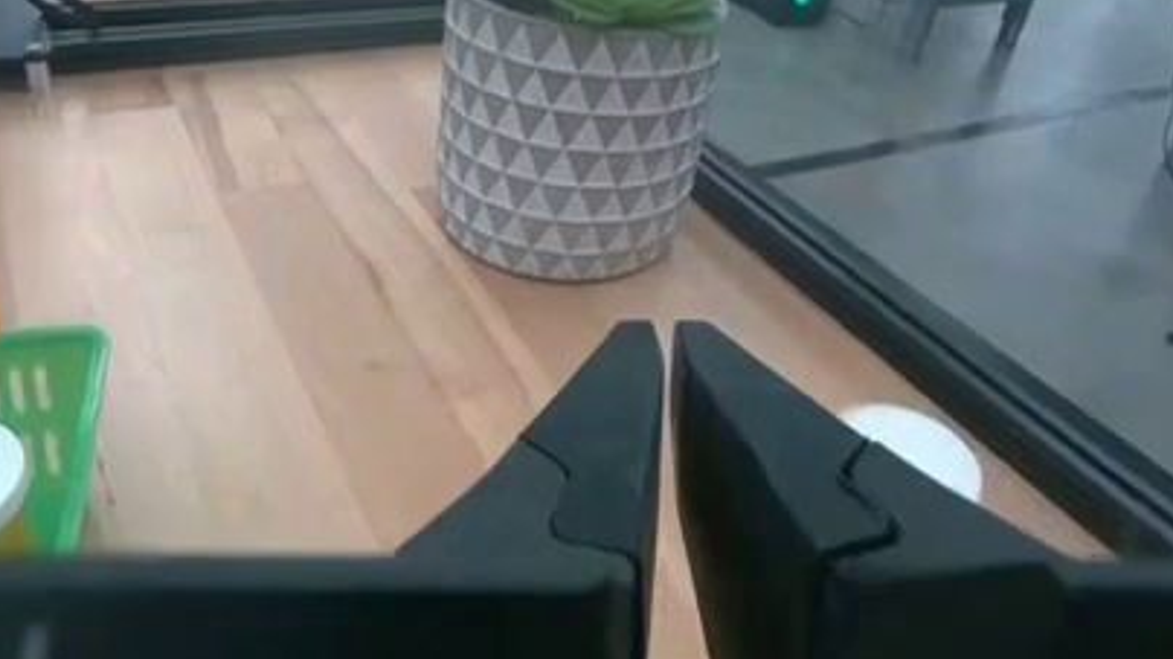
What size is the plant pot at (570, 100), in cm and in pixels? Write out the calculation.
True size ~ 12.2 cm
Edge pixels: (440, 114), (691, 172)
Apparent size = sqrt((691 - 440)**2 + (172 - 114)**2) = 258 px
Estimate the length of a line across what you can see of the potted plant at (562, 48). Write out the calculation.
True size ~ 12.2 cm
Edge pixels: (444, 43), (714, 56)
Apparent size = sqrt((714 - 444)**2 + (56 - 43)**2) = 270 px
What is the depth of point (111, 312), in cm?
38.9
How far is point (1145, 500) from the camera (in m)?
0.350
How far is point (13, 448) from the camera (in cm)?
24.0
